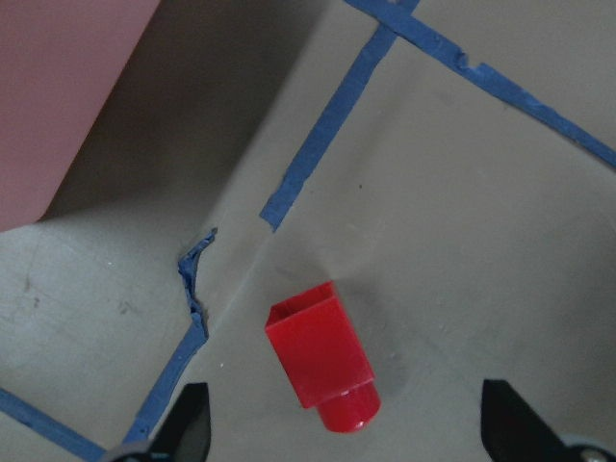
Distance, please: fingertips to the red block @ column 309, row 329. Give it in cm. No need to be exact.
3 centimetres in a straight line.

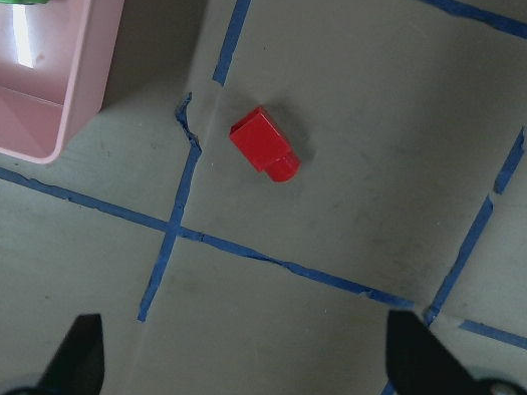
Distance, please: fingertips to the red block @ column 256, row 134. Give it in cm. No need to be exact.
20 centimetres in a straight line.

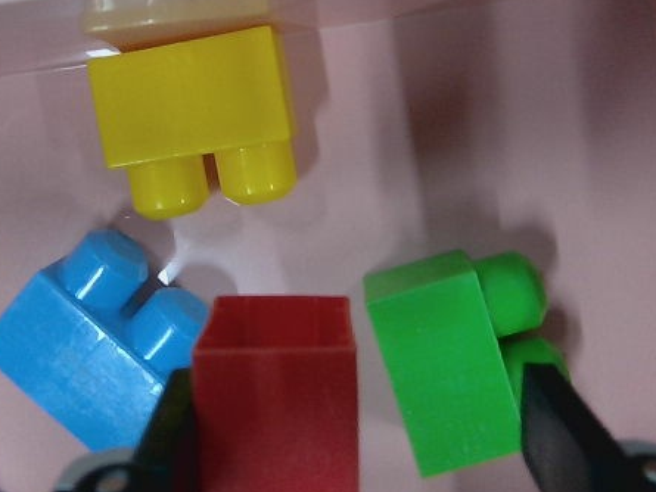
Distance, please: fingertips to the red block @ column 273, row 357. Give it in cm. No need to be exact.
3 centimetres in a straight line.

